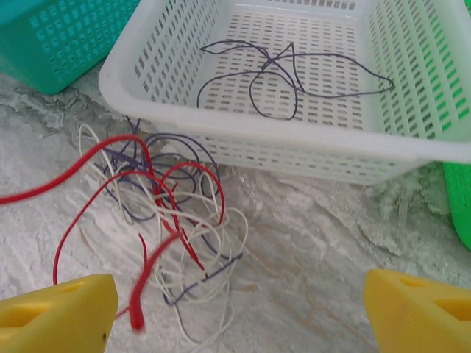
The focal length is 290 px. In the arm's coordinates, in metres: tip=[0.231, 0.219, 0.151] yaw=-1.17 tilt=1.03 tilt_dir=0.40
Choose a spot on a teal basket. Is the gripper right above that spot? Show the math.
Teal basket: at (53, 40)
Spot straight below the gripper: (240, 329)
Offset right in the image ≈ -0.174 m
Offset up in the image ≈ 0.240 m
Image right, in the arm's axes = (cos(yaw), sin(yaw)) = (cos(-1.17), sin(-1.17)) = (0.390, -0.921)
Image up, in the arm's axes = (-sin(yaw), cos(yaw)) = (0.921, 0.390)
Move = offset right × image right + offset up × image up = -0.174 × (0.390, -0.921) + 0.240 × (0.921, 0.390) = (0.153, 0.254) m
New position = tip + move = (0.231, 0.219) + (0.153, 0.254) = (0.384, 0.473) m
Length of the move = √(0.153² + 0.254²) = 0.297 m
Lined up (within 0.02 m)? 0.297 ≥ 0.02, so no
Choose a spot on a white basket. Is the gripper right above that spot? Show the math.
White basket: at (369, 139)
Spot straight below the gripper: (240, 329)
Offset right in the image ≈ 0.077 m
Offset up in the image ≈ 0.086 m
Image right, in the arm's axes = (cos(yaw), sin(yaw)) = (cos(-1.17), sin(-1.17)) = (0.390, -0.921)
Image up, in the arm's axes = (-sin(yaw), cos(yaw)) = (0.921, 0.390)
Move = offset right × image right + offset up × image up = 0.077 × (0.390, -0.921) + 0.086 × (0.921, 0.390) = (0.109, -0.037) m
New position = tip + move = (0.231, 0.219) + (0.109, -0.037) = (0.340, 0.182) m
Length of the move = √(0.109² + (-0.037)²) = 0.115 m
Lined up (within 0.02 m)? 0.115 ≥ 0.02, so no
